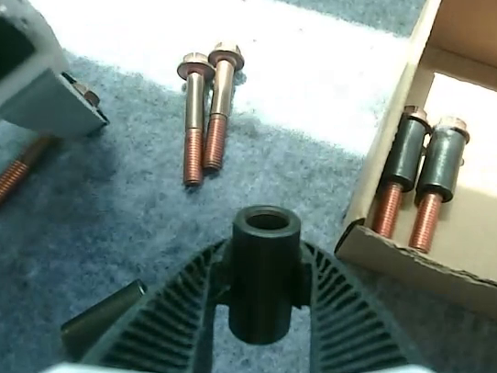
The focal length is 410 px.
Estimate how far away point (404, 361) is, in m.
0.08
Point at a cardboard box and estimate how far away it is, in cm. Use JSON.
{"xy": [488, 64], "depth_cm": 25.4}
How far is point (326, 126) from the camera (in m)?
0.23
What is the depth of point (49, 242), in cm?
18.9
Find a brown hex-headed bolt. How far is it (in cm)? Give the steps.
Location: (436, 182)
Endpoints: (419, 179), (454, 189)
Apparent size = sqrt((454 - 419)^2 + (189 - 179)^2) = 36 px
True size: about 1.7 cm
Depth = focal length * true size / apparent size = 410 * 1.7 / 36 = 19.4 cm
